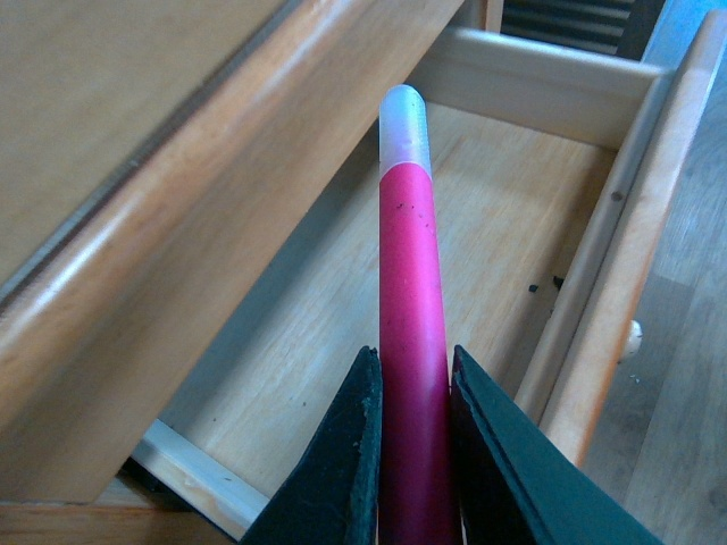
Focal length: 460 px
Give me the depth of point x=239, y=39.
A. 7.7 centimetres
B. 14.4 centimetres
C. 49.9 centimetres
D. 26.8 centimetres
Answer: B
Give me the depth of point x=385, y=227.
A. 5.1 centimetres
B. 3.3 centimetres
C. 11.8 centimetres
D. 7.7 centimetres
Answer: C
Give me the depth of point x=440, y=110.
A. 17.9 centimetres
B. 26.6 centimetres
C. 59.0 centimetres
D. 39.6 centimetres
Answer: D
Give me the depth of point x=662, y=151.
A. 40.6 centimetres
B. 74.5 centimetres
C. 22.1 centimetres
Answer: C
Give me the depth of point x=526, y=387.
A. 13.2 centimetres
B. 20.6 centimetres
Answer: B
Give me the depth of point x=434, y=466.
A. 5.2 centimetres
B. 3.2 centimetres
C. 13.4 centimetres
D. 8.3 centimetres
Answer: D
